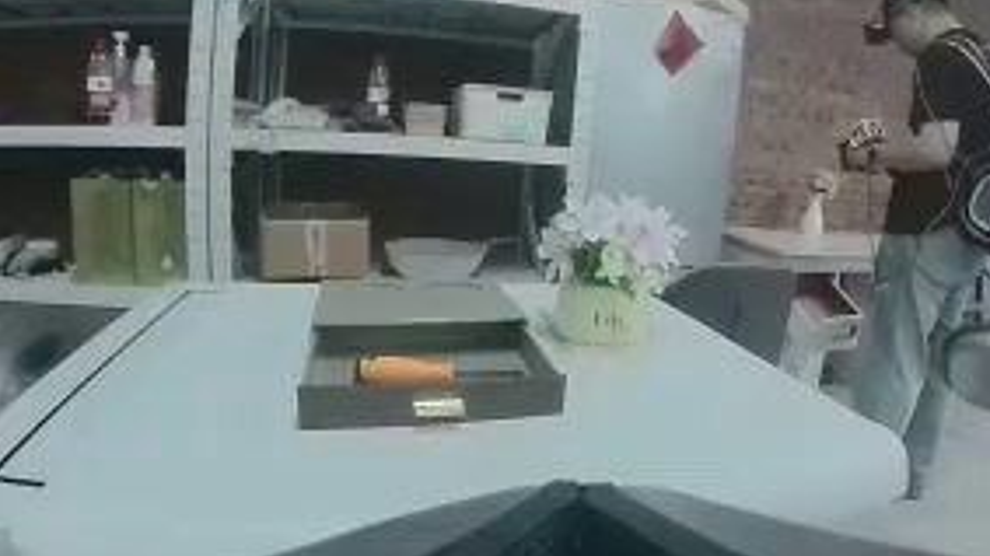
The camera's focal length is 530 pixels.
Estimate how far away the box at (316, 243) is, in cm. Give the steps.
True size ≈ 28.3 cm
Edges: (260, 243), (369, 243)
Size in the image = 369 - 260 = 109 px
Distance = focal length · true size / size in the image = 530 · 28.3 / 109 = 137.6 cm
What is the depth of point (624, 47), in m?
1.496
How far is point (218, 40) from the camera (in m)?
1.145
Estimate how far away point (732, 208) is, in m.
2.439
